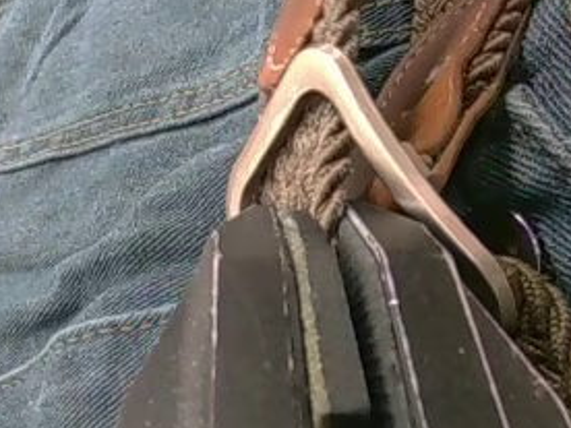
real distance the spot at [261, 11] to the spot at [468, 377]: 144 mm.
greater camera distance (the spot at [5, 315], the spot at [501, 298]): The spot at [5, 315].
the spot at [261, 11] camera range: 193 mm.
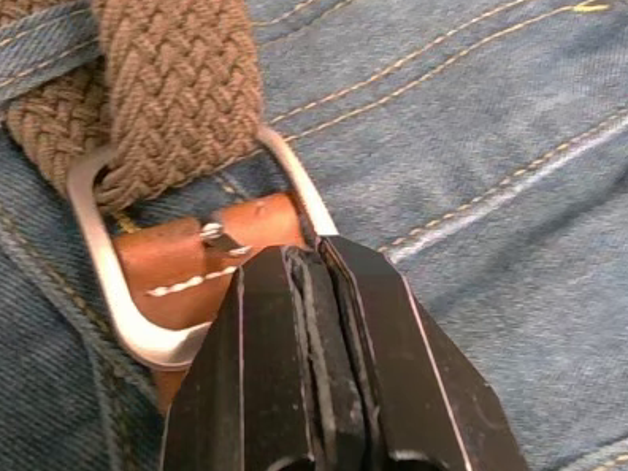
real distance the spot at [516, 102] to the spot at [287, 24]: 57 mm.
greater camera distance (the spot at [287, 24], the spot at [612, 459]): The spot at [287, 24].
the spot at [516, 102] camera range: 145 mm.
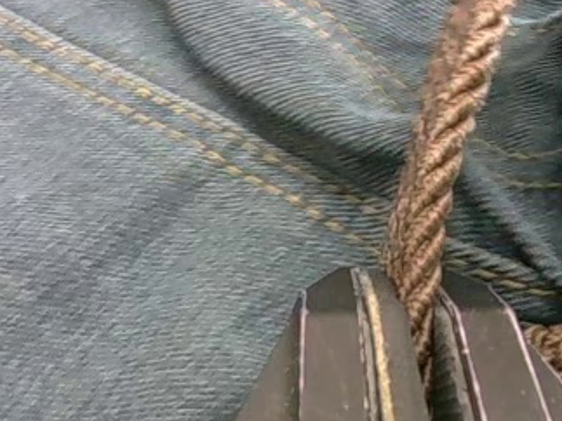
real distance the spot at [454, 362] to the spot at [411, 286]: 12 mm.
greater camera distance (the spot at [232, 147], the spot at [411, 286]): The spot at [232, 147].
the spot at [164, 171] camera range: 130 mm.
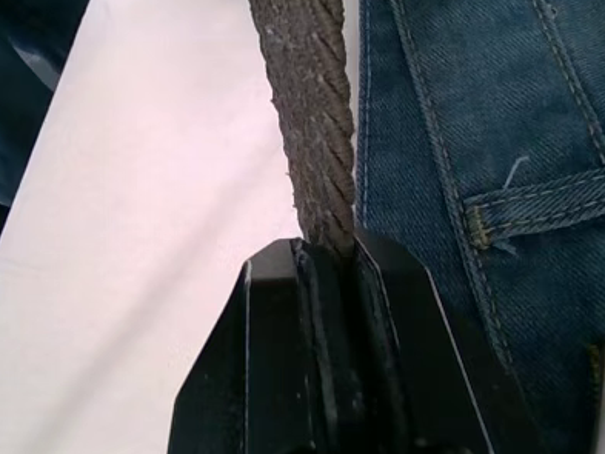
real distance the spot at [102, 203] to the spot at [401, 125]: 116 mm.
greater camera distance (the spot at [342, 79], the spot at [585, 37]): The spot at [585, 37].
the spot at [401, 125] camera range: 174 mm.
